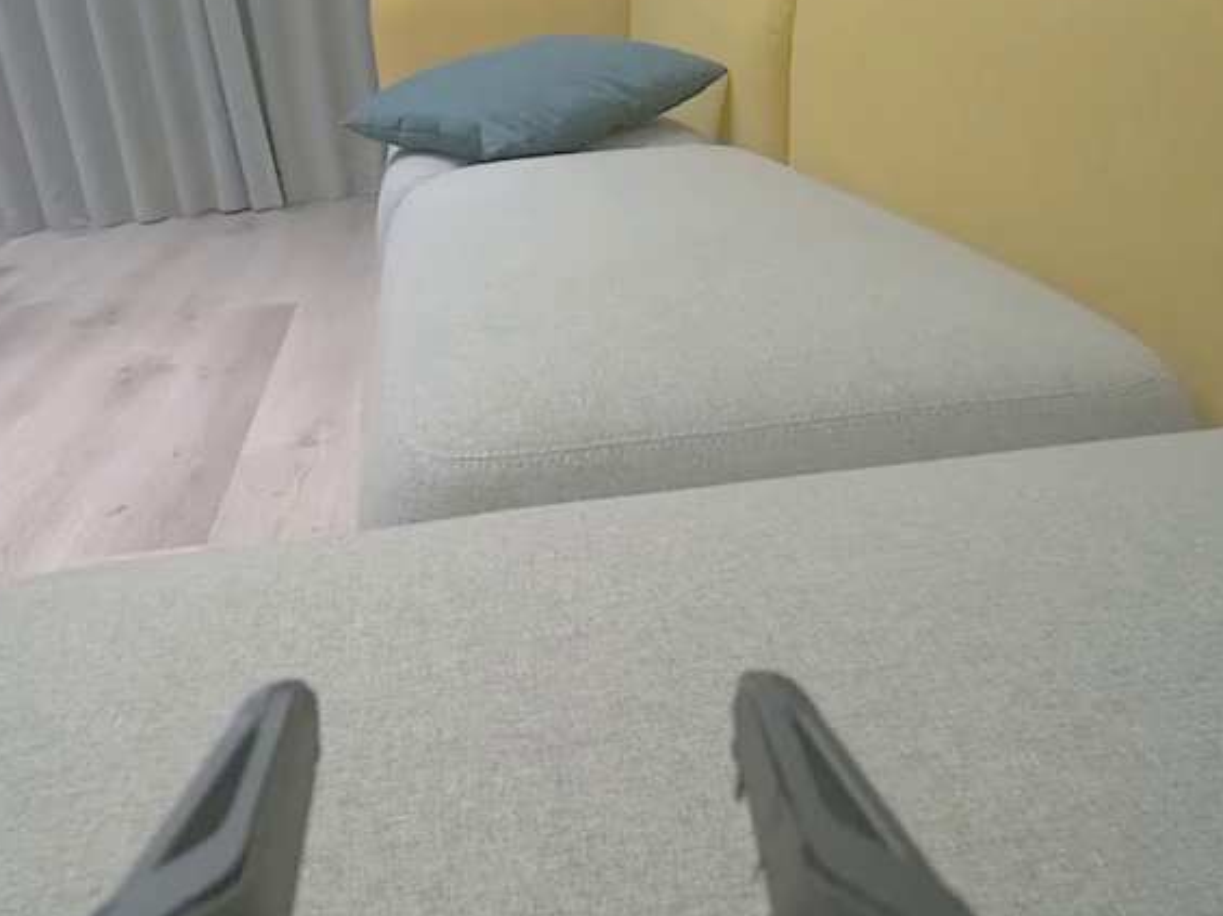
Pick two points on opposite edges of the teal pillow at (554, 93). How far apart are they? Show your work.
Actual span: about 53.2 cm
Edge pixels: (382, 140), (691, 56)
Span in the image = sqrt((691 - 382)^2 + (140 - 56)^2) = 320 px
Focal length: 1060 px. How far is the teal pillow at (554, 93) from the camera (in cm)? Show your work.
Depth = focal length * actual span / span in the image = 1060 * 53.2 / 320 = 176.2 cm
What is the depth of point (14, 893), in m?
0.305
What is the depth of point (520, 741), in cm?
33.6
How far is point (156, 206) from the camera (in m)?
3.583
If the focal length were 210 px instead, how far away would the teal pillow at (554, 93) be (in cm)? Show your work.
Depth = focal length * actual span / span in the image = 210 * 53.2 / 320 = 34.9 cm
